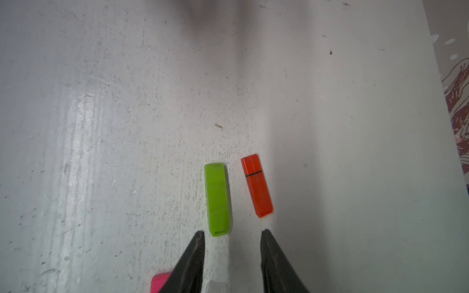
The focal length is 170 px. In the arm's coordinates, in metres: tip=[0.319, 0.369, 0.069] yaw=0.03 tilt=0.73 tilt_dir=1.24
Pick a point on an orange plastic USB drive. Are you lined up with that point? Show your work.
Orange plastic USB drive: at (256, 186)
Going straight down, the gripper lands at: (216, 220)
Offset right in the image ≈ 0.038 m
Offset up in the image ≈ 0.027 m
Image right, in the arm's axes = (cos(yaw), sin(yaw)) = (cos(0.03), sin(0.03)) = (1.000, 0.030)
Image up, in the arm's axes = (-sin(yaw), cos(yaw)) = (-0.030, 1.000)
Move = offset right × image right + offset up × image up = 0.038 × (1.000, 0.030) + 0.027 × (-0.030, 1.000) = (0.037, 0.028) m
New position = tip + move = (0.319, 0.369) + (0.037, 0.028) = (0.356, 0.397) m
Distance to move = √(0.037² + 0.028²) = 0.046 m
Lined up (within 0.02 m)? 0.046 ≥ 0.02, so no
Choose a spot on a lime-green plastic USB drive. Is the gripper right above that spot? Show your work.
Lime-green plastic USB drive: at (218, 200)
Going straight down, the gripper lands at: (216, 220)
Offset right in the image ≈ 0.000 m
Offset up in the image ≈ 0.016 m
Image right, in the arm's axes = (cos(yaw), sin(yaw)) = (cos(0.03), sin(0.03)) = (1.000, 0.030)
Image up, in the arm's axes = (-sin(yaw), cos(yaw)) = (-0.030, 1.000)
Move = offset right × image right + offset up × image up = 0.000 × (1.000, 0.030) + 0.016 × (-0.030, 1.000) = (0.000, 0.016) m
New position = tip + move = (0.319, 0.369) + (0.000, 0.016) = (0.319, 0.385) m
Distance to move = √(0.000² + 0.016²) = 0.016 m
Lined up (within 0.02 m)? 0.016 < 0.02, so yes
